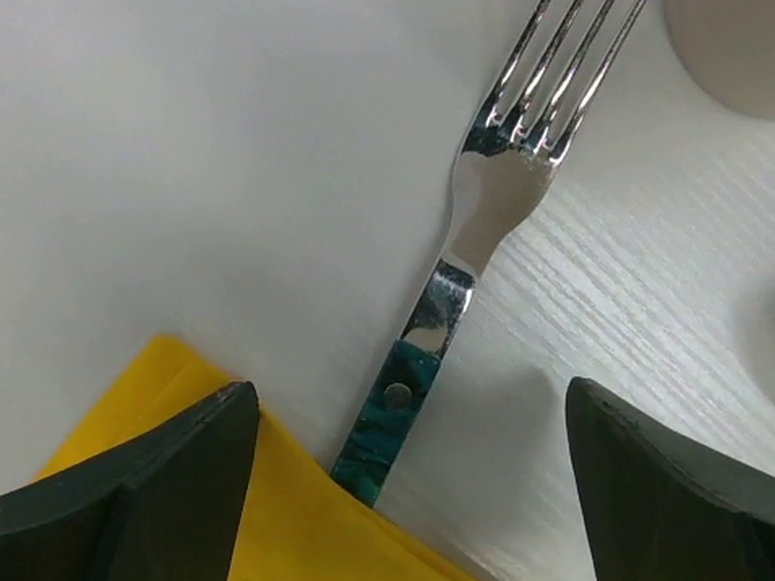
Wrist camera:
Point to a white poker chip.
No white poker chip in this image
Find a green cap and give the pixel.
Not in frame
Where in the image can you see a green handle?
(385,421)
